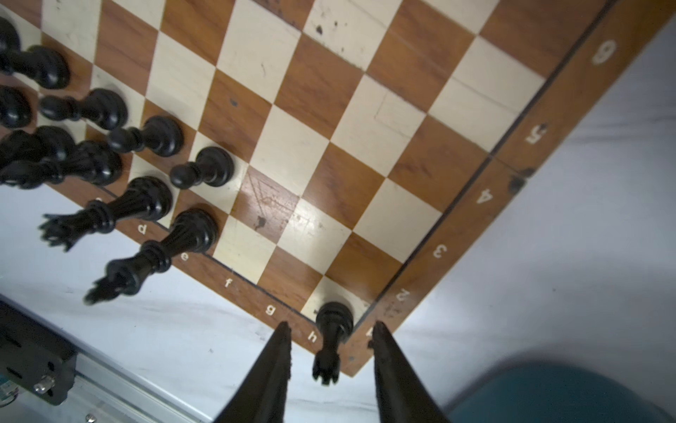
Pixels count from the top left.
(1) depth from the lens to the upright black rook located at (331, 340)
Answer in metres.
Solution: ~0.099 metres.
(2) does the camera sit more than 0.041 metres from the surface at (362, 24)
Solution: Yep.
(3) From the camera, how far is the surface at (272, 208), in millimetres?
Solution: ~104 millimetres.
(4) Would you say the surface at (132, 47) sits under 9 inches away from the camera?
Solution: Yep.
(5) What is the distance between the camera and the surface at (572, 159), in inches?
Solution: ~3.6 inches.
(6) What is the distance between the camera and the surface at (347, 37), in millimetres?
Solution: ~80 millimetres.
